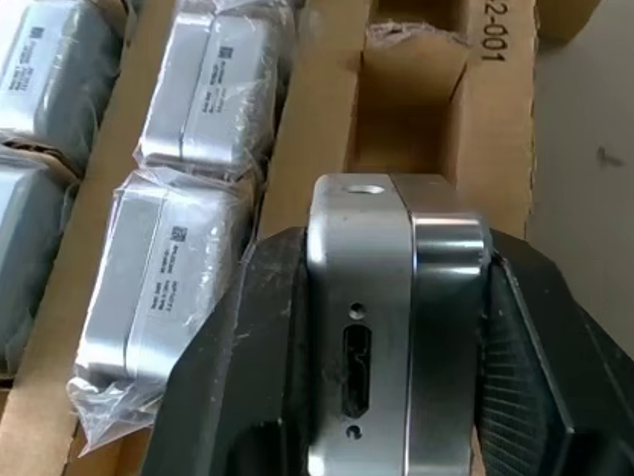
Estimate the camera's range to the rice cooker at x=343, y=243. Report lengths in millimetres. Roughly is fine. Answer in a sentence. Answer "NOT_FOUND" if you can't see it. NOT_FOUND
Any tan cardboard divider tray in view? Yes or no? yes
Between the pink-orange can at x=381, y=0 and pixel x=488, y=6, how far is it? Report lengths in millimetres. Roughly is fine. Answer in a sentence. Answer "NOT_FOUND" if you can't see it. NOT_FOUND
